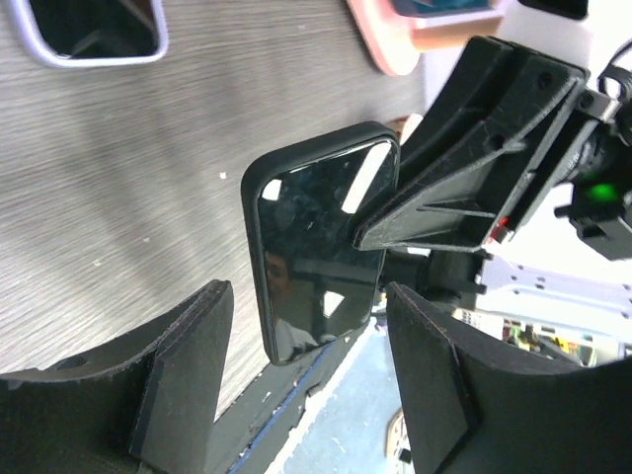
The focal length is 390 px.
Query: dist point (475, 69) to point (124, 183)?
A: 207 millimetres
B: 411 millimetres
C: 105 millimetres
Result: A
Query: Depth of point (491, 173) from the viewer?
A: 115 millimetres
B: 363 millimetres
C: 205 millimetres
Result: C
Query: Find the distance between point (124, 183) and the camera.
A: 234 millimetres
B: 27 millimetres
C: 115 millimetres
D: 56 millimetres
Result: A
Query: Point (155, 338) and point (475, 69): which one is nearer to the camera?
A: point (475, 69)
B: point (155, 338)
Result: B
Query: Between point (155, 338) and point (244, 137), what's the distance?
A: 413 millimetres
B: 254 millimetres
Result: B
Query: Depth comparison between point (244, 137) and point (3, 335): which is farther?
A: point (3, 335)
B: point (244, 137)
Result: B
